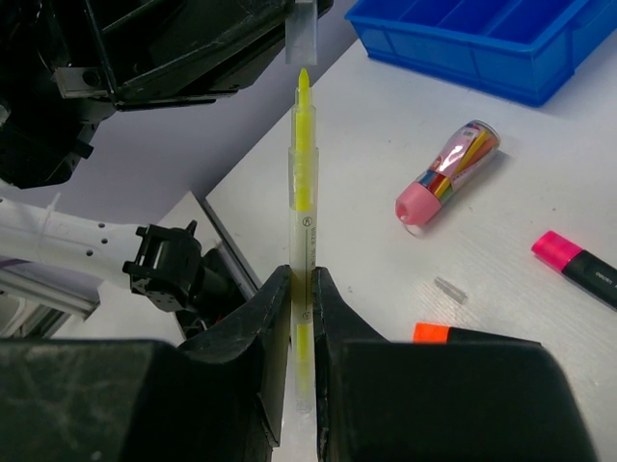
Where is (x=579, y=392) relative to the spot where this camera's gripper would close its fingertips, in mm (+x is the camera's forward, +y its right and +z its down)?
(131, 203, 104)

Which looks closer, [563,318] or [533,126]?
[563,318]

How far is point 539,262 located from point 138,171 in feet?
2.095

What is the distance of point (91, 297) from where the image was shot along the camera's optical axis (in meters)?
0.734

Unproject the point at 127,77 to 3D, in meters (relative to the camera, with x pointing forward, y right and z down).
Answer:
(0.142, -0.072, -0.057)

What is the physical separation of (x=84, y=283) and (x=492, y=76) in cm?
77.1

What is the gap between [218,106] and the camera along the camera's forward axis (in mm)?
693

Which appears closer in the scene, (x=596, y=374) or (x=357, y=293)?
(x=596, y=374)

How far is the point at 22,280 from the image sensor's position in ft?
2.132

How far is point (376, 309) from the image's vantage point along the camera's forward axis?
1.337 feet

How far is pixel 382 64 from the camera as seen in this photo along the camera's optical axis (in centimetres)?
63.1

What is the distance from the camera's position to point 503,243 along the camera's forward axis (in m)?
0.368

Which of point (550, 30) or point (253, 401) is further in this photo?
point (550, 30)

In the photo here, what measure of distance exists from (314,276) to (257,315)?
0.130 ft

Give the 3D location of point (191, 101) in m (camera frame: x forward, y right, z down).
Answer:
(0.170, -0.057, -0.057)

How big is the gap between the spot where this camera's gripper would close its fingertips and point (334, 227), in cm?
35.5

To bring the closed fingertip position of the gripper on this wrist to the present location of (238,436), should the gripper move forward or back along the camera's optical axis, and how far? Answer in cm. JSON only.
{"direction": "back", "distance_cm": 8.3}

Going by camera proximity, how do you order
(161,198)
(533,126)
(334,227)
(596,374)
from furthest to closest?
(161,198) > (334,227) > (533,126) > (596,374)

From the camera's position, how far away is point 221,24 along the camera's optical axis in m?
0.119

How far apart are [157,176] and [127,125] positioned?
4.13 inches

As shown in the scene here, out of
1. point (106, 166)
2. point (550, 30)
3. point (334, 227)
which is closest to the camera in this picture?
point (550, 30)

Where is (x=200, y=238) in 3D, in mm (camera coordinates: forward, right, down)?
(648, -200, 17)

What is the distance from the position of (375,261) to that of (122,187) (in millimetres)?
495

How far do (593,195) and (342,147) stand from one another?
32.9 cm

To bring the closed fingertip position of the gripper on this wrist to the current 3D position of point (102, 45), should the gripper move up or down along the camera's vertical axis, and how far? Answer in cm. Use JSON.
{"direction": "up", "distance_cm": 8.7}

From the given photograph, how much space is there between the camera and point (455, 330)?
338 mm

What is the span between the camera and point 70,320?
2.471 ft
